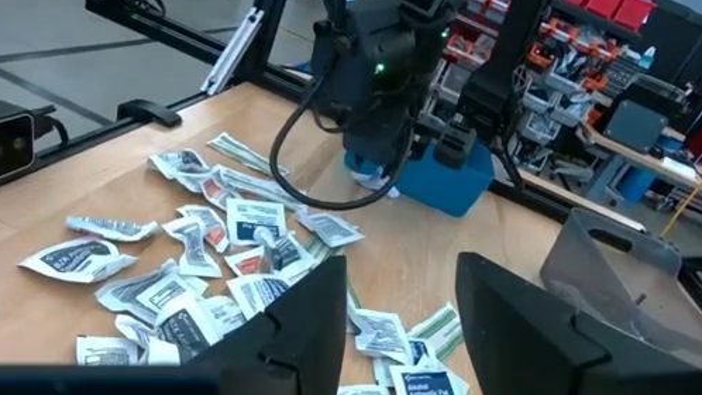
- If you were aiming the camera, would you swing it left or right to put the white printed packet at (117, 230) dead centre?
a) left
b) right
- a
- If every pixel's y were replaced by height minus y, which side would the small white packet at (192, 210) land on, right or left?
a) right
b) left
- b
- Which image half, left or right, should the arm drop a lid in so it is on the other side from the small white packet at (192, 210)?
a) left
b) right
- b
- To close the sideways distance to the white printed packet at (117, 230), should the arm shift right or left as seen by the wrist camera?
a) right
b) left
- b
